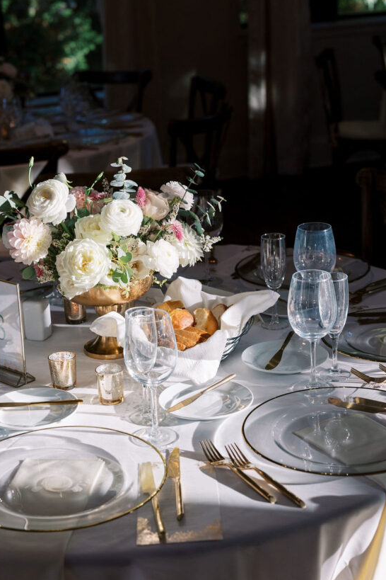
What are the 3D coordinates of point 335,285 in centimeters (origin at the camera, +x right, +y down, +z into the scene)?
(23, -1, 129)

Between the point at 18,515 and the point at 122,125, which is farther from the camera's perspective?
the point at 122,125

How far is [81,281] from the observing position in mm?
1354

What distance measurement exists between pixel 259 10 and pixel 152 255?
4841 mm

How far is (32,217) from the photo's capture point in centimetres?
141

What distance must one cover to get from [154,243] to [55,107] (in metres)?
3.10

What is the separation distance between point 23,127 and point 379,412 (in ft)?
8.50

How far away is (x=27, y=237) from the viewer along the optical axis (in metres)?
1.39

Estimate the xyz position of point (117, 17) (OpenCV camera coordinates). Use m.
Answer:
(-0.54, -1.96, 5.59)

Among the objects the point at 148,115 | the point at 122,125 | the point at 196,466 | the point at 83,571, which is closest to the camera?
the point at 83,571

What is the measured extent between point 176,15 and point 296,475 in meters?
5.36

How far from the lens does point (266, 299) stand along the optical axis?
56.2 inches

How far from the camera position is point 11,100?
3459 mm

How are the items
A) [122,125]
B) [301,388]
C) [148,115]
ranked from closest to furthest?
[301,388] → [122,125] → [148,115]

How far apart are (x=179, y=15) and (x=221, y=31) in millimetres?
365

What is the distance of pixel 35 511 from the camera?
1019 millimetres

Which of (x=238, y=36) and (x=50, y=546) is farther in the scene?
(x=238, y=36)

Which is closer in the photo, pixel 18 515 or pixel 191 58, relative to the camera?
pixel 18 515

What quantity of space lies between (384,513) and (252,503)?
0.57ft

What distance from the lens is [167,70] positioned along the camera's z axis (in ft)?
19.7

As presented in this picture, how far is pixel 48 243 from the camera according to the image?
4.62ft

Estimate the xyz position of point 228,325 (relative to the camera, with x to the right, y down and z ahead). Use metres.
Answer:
(0.06, 0.06, 1.41)

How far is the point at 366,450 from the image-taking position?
1139mm
